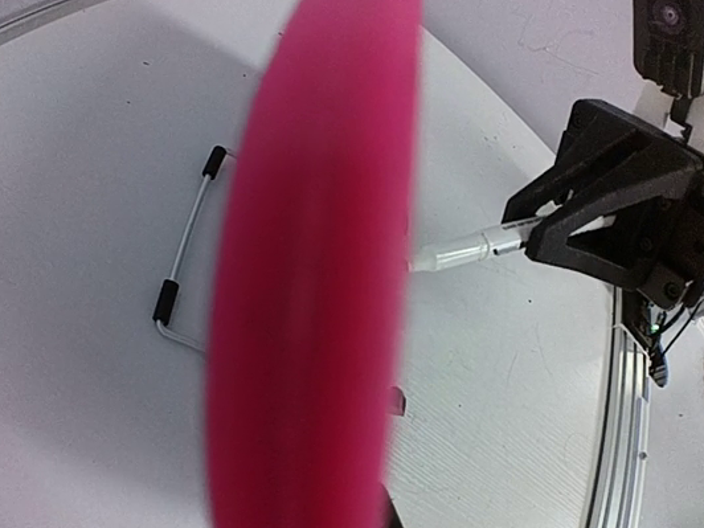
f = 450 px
I need to know which of the surface at (634, 181) and the surface at (7, 283) is farther from the camera.
The surface at (7, 283)
Next, the distance between the surface at (488, 294) and the surface at (634, 181).
300 mm
Report the depth value at the surface at (488, 294).
437 mm
Would you say the surface at (498, 346) sits under 200 mm away from the camera?
No
What is the depth value of the surface at (495, 301)?
439 mm
What distance is the surface at (671, 387) from the camera at?
593 mm
